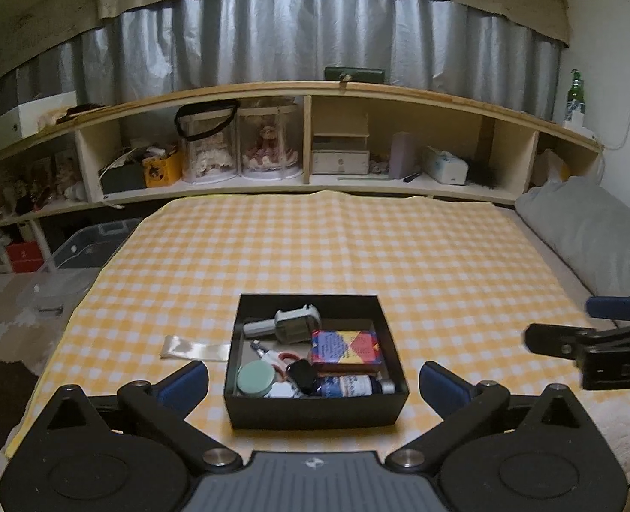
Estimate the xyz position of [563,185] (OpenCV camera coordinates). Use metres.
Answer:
(0.763, -0.241, 0.753)

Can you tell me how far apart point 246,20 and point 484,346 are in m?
1.12

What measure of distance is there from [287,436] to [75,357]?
347 millimetres

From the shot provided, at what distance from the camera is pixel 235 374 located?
36.3 cm

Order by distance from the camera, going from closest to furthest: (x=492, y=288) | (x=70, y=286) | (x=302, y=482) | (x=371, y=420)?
(x=302, y=482)
(x=371, y=420)
(x=492, y=288)
(x=70, y=286)

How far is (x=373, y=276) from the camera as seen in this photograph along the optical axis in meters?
0.59

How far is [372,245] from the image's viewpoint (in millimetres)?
672

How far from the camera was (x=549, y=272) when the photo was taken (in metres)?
0.61

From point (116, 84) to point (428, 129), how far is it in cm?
116.3

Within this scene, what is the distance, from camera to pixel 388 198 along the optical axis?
849 millimetres

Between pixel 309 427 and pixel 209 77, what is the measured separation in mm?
1102

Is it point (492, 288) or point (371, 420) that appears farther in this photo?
point (492, 288)

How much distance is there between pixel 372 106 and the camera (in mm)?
971

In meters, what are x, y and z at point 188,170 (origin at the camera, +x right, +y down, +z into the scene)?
(-0.379, -0.266, 0.893)

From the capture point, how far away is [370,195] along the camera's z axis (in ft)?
2.91

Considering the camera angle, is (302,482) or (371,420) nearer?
(302,482)

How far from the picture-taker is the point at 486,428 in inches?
2.71

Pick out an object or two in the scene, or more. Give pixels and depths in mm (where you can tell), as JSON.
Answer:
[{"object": "mint-green round lid", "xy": [255, 373], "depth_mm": 372}, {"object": "clear plastic strip", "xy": [194, 347]}, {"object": "colourful patterned carton", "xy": [345, 347], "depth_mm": 410}, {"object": "dark blue bottle", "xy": [353, 385], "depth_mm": 330}, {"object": "yellow checked cloth", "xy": [400, 251], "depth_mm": 659}]
